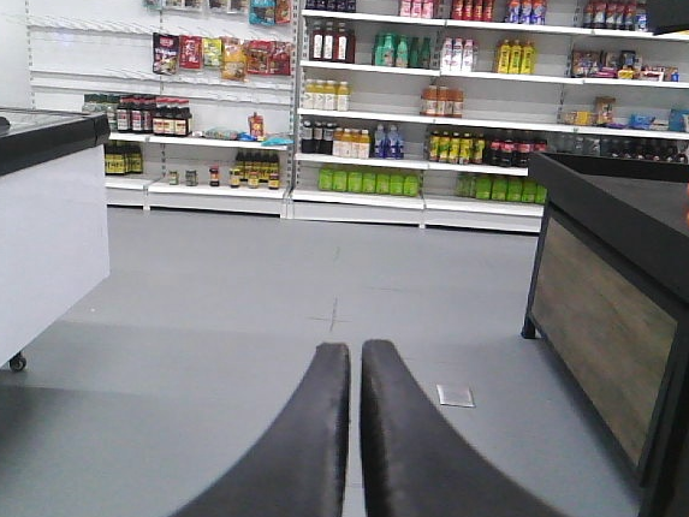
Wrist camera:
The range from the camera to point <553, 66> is 3.9 meters.
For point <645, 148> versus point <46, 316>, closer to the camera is point <46, 316>.
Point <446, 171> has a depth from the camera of 4.1 meters.
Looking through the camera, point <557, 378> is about 2.2 meters away.
